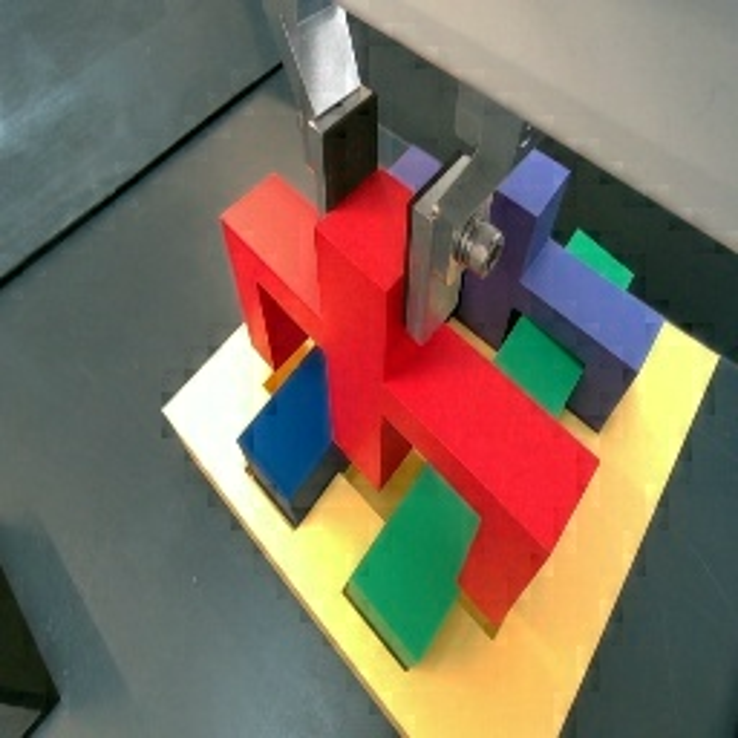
- estimated depth of pixel (x=497, y=716): 0.187 m
- pixel (x=258, y=82) depth estimate: 0.494 m
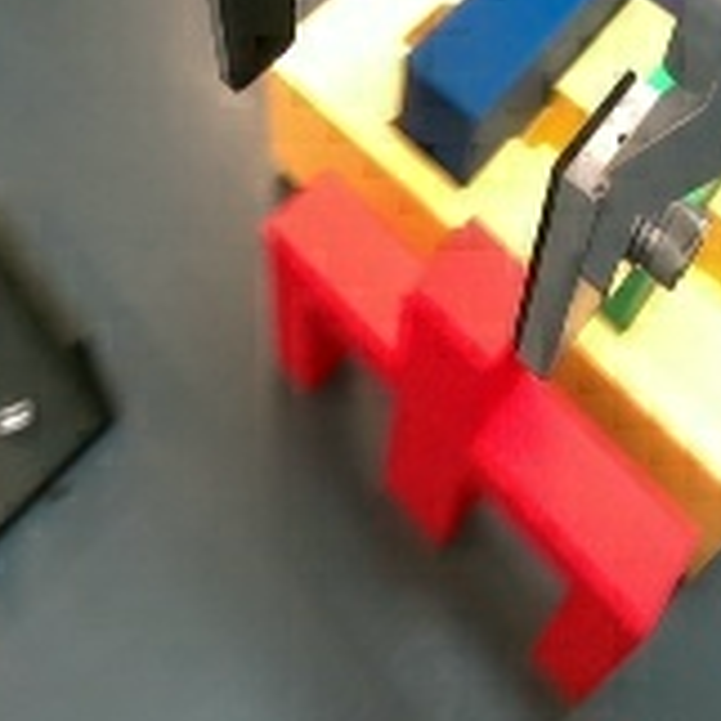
- estimated depth of pixel (x=284, y=521): 0.273 m
- pixel (x=60, y=391) depth estimate: 0.288 m
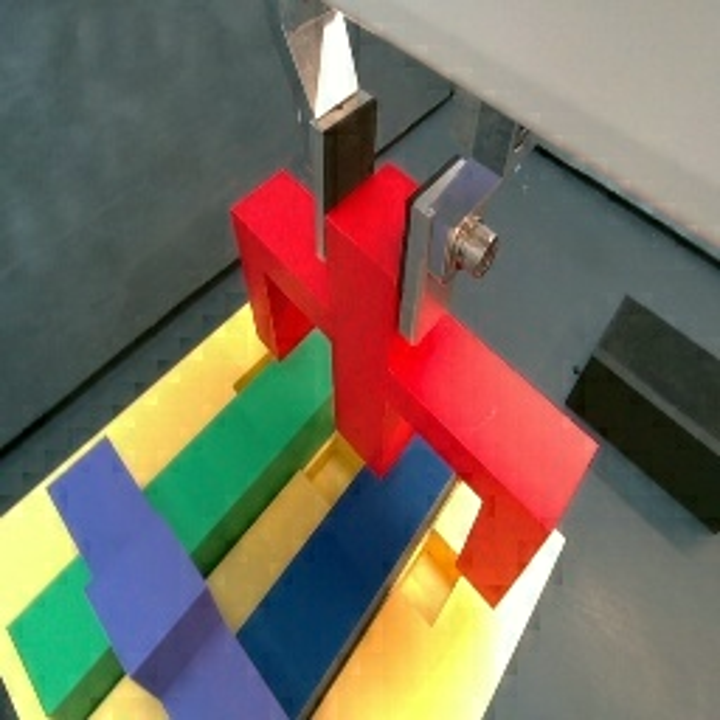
- estimated depth of pixel (x=662, y=431): 0.302 m
- pixel (x=451, y=673) depth estimate: 0.209 m
